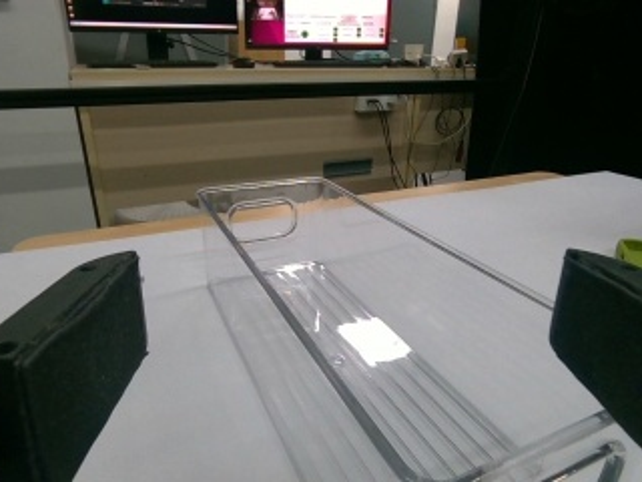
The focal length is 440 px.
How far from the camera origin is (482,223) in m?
0.465

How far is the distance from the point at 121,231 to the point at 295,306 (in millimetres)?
274

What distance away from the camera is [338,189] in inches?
12.14

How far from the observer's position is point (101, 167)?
4.329ft

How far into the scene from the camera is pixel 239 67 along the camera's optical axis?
1.485 m

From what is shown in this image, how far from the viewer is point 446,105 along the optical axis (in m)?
1.773

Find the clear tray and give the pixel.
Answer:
(356,340)

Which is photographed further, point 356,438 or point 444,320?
point 444,320

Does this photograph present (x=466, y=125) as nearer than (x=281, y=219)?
No

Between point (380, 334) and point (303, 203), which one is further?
point (303, 203)

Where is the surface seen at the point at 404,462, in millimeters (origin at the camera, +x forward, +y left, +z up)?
(99, -19, -50)

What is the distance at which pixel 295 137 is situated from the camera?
1566 millimetres

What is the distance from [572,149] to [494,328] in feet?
5.288

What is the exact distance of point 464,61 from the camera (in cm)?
177.3

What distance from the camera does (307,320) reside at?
28.8cm

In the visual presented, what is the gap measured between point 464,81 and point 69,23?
1.347 metres

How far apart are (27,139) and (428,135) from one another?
1.411 m

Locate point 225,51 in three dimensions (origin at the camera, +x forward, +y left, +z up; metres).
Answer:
(1.906, 0.423, 0.841)
